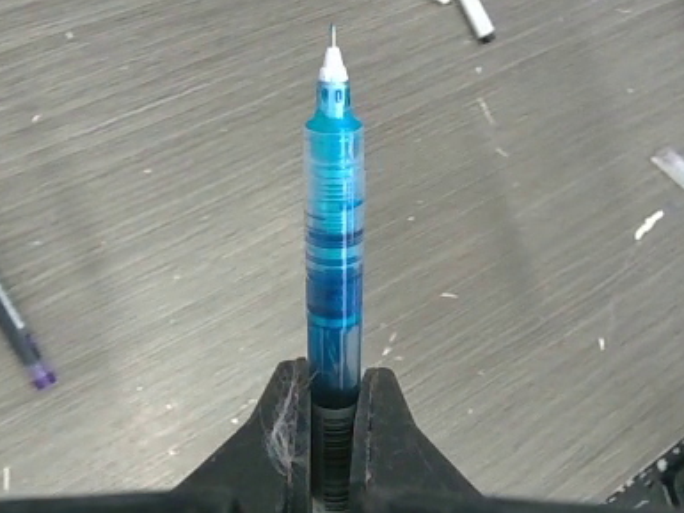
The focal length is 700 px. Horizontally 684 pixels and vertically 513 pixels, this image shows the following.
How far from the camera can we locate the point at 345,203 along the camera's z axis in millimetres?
114

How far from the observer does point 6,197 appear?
0.310 metres

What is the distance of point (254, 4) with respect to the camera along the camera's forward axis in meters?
0.365

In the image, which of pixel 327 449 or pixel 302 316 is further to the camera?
pixel 302 316

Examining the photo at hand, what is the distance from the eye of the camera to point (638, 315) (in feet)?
1.549

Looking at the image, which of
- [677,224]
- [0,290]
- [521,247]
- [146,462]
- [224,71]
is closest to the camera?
[0,290]

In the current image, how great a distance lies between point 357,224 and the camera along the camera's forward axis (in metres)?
0.117

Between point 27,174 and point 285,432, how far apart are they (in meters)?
0.257

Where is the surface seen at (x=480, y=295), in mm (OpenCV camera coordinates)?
(83, 24, 417)

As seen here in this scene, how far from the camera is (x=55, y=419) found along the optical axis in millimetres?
314

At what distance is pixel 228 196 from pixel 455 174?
0.138m

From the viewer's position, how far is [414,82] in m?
0.404

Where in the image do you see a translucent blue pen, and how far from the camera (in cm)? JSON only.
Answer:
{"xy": [333, 220], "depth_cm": 11.5}

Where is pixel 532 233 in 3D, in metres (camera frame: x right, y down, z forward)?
(0.118, -0.014, 0.436)

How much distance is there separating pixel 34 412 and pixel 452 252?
238mm

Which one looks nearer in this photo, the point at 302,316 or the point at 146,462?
the point at 146,462

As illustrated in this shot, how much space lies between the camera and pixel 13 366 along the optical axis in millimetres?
307

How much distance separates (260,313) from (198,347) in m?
0.036
